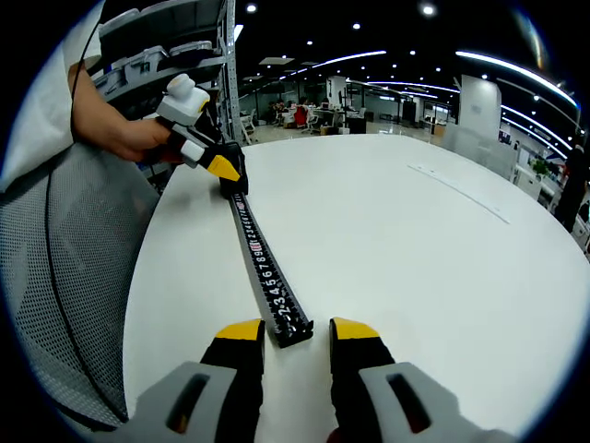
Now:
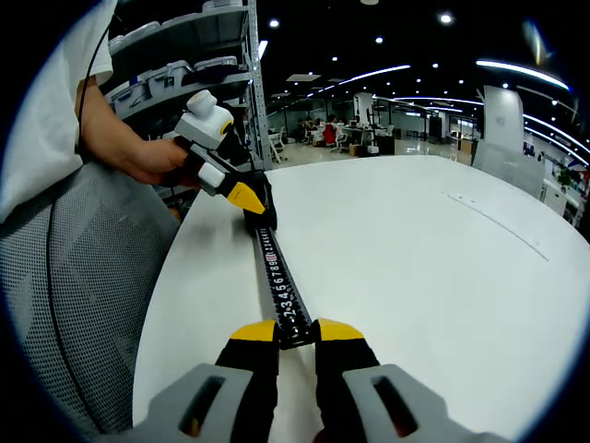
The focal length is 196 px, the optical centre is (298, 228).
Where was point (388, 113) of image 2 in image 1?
[361, 96]
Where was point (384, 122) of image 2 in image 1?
[357, 104]
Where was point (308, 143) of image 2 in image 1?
[279, 125]
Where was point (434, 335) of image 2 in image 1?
[392, 271]
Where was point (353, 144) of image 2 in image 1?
[324, 125]
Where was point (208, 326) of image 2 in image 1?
[191, 273]
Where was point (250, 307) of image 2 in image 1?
[227, 254]
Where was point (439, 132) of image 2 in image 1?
[412, 116]
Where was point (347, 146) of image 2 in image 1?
[317, 127]
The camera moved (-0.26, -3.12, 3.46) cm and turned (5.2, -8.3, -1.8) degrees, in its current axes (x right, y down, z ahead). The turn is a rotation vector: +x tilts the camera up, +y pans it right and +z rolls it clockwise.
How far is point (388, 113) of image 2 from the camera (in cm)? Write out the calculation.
Match in image 1: (361, 96)
Lens distortion: too large to triangulate
Depth ≈ 507.6 cm
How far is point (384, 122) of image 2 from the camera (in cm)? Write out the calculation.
Match in image 1: (357, 104)
Lens distortion: too large to triangulate
Depth ≈ 521.3 cm
